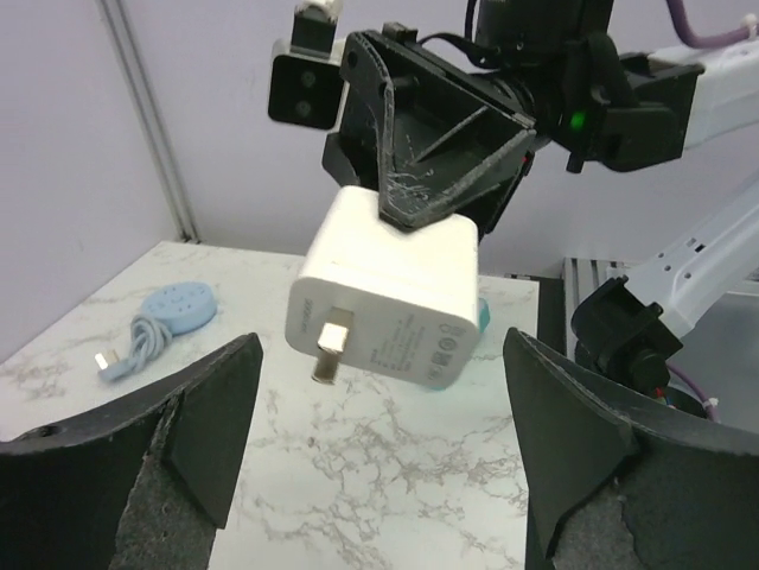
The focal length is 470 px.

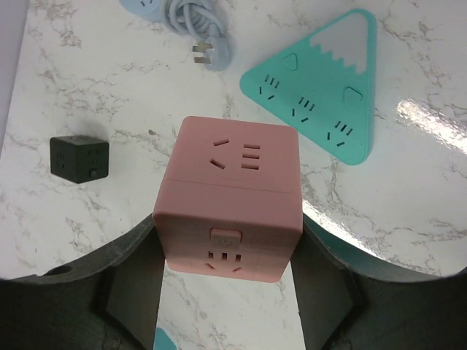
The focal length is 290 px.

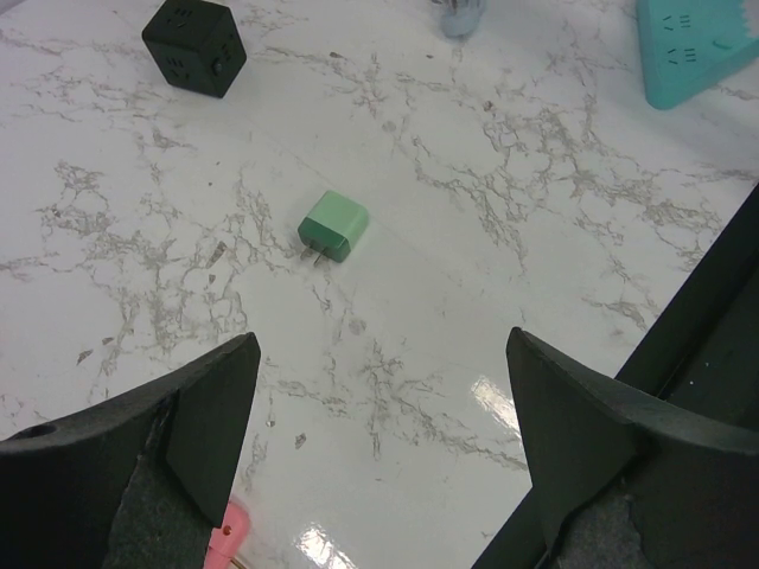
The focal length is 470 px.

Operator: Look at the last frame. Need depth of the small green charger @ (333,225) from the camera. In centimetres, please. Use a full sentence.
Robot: From the lens, the small green charger @ (333,225) is about 36.3 cm away.
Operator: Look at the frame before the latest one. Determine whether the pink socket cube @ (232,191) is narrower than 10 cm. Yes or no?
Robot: Yes.
